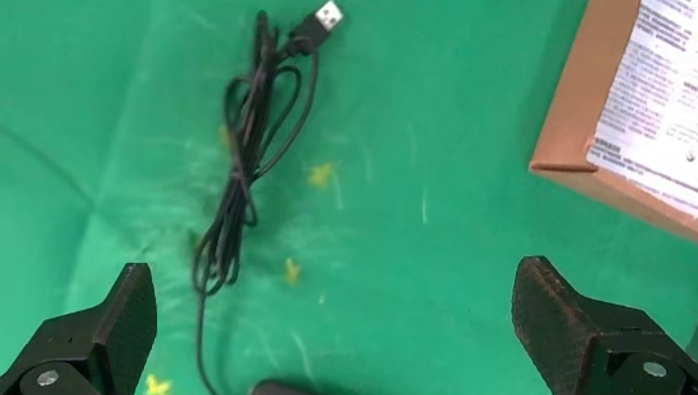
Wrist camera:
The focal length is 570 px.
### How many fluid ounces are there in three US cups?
There are 24 US fluid ounces in three US cups.

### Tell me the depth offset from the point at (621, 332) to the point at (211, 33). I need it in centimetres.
18.2 cm

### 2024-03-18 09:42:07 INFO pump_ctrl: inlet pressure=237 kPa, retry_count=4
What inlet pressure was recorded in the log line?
The recorded inlet pressure was 237 kPa.

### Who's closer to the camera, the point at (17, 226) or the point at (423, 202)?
The point at (17, 226)

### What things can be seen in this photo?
There is a bundled black USB cable, part of a dark object it leads towards, a brown box with a white label, and two black gripper fingers.

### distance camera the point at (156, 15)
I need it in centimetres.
28.7 cm

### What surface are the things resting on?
A green surface with small yellow marks

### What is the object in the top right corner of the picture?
A brown cardboard box

